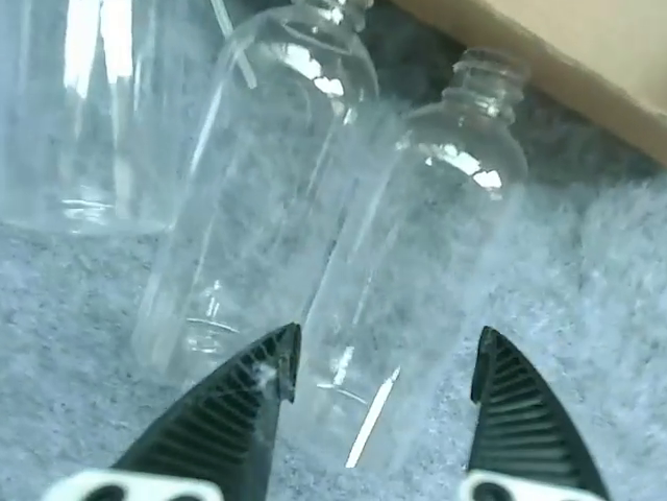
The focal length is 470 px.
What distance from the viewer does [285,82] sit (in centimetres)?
13.8

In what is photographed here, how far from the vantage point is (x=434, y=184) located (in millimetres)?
143

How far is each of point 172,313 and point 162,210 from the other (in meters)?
0.034

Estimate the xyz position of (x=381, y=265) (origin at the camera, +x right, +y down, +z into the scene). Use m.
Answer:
(0.012, 0.005, 0.148)

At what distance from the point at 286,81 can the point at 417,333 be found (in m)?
0.088

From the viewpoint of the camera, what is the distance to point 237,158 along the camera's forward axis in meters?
0.143

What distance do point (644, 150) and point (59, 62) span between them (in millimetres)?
171

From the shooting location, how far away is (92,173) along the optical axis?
0.145 m

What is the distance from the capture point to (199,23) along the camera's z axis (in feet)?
0.447

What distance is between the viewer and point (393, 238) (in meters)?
0.147

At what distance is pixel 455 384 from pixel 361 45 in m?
0.110

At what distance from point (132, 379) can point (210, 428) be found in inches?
3.34

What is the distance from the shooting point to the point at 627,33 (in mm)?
132

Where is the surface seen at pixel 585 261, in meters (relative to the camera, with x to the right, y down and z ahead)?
(0.074, 0.003, 0.146)

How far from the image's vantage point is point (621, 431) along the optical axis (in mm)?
158

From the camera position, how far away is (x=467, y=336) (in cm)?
15.3

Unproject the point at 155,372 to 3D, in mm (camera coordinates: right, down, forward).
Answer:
(-64, 41, 158)
